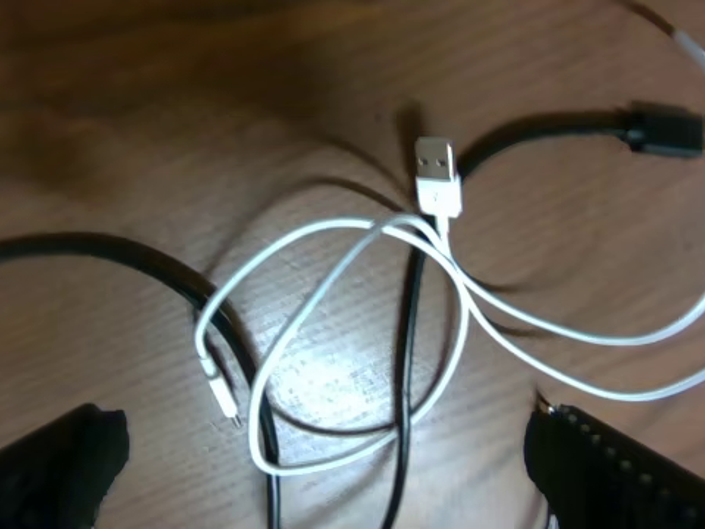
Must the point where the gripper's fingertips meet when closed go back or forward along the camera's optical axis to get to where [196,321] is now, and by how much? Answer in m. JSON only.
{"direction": "forward", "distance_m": 0.066}

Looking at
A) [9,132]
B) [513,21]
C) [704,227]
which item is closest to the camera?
[9,132]

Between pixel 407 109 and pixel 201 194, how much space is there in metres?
0.07

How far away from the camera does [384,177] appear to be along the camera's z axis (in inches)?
6.47

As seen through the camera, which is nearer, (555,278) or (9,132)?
(9,132)

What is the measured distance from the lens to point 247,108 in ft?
0.48

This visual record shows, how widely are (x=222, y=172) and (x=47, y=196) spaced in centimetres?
5.3

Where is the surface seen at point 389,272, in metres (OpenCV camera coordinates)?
(0.013, 0.003, 0.175)

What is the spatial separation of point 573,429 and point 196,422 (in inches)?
5.14

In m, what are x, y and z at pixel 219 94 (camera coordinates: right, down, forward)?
(-0.041, -0.052, 0.144)

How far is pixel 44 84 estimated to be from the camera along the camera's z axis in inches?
5.17

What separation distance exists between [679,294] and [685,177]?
52 millimetres

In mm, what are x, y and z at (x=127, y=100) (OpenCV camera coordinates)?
(-67, -49, 138)

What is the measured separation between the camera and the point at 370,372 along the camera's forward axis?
0.18m

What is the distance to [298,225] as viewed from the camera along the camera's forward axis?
16.1cm

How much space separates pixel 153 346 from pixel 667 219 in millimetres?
206

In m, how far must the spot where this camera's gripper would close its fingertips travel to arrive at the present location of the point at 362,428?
0.10

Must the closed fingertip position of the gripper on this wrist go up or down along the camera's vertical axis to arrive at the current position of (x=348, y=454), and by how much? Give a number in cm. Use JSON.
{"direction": "down", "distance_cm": 4.2}

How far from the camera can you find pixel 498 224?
0.592ft

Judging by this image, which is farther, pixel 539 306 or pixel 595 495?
pixel 539 306

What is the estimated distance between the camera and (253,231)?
0.519 feet

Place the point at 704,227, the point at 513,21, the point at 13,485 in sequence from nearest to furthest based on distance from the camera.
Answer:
the point at 13,485 → the point at 513,21 → the point at 704,227

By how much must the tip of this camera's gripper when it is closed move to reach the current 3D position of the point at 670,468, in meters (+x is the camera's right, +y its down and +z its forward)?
(0.052, -0.004, -0.024)

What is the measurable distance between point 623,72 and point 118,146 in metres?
0.18

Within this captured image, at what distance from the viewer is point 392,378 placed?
187 mm

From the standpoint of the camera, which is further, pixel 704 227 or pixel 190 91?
pixel 704 227

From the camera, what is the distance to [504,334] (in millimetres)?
195
